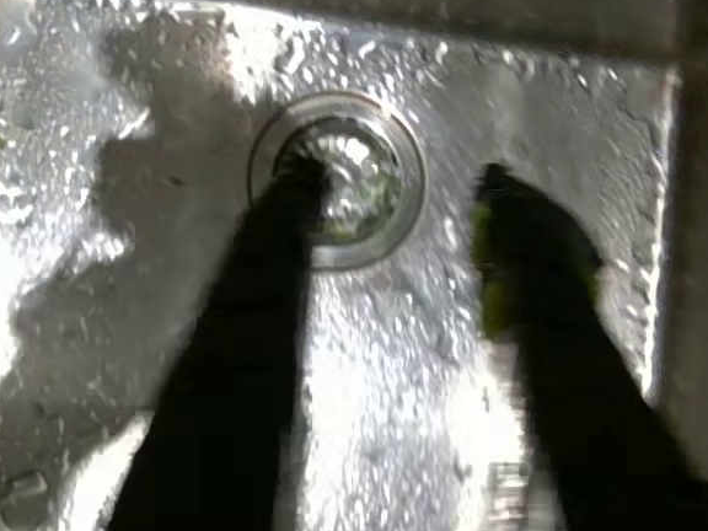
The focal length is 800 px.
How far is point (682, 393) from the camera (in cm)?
50.4
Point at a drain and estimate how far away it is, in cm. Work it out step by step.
Location: (337, 129)
Edge pixels: (284, 110), (399, 241)
Span in pixels = √((399 − 284)² + (241 − 110)²) = 174 px
Physical span ≈ 11.3 cm
Depth = focal length × physical span / span in pixels = 800 × 11.3 / 174 = 52.0 cm
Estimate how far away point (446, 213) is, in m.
0.530
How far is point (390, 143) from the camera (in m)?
0.523
